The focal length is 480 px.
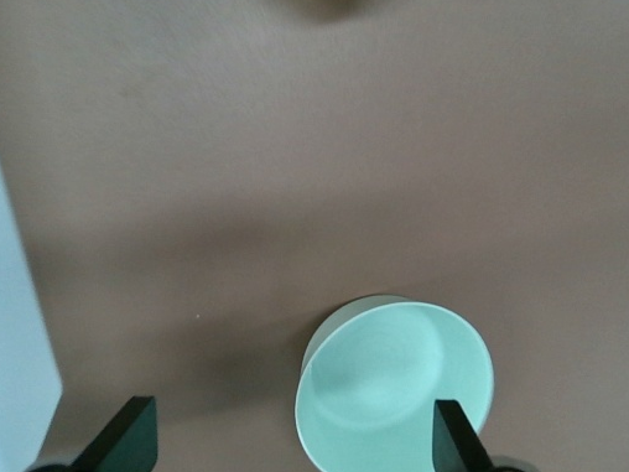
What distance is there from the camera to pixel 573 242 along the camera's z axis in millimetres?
328

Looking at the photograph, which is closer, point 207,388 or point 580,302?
point 207,388

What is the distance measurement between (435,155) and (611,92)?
12.9 cm

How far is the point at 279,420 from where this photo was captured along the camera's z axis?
31.7 centimetres

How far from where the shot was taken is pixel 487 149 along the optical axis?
0.30 metres

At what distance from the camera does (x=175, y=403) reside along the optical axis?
0.985ft

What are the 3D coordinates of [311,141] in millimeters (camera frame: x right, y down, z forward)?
(-2, -54, 277)

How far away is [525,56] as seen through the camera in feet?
0.95

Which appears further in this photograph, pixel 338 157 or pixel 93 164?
pixel 338 157

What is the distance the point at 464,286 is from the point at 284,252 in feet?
0.41

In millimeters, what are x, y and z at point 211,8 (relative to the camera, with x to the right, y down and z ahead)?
(-54, -120, 250)

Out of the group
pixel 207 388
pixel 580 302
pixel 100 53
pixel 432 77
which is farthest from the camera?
pixel 580 302

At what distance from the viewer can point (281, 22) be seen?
25.8 cm

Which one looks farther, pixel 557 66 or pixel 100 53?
pixel 557 66

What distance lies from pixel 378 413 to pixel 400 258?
0.357 feet

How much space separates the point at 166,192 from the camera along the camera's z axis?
0.27 meters

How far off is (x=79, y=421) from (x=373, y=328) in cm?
18.7

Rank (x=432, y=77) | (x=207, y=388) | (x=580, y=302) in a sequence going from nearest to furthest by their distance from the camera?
(x=432, y=77) → (x=207, y=388) → (x=580, y=302)

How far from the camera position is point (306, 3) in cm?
25.7

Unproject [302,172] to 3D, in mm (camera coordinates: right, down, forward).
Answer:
(-7, -37, 280)

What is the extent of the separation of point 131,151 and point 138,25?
0.07 metres

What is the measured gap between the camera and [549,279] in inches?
13.03

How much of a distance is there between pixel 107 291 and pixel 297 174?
128 mm
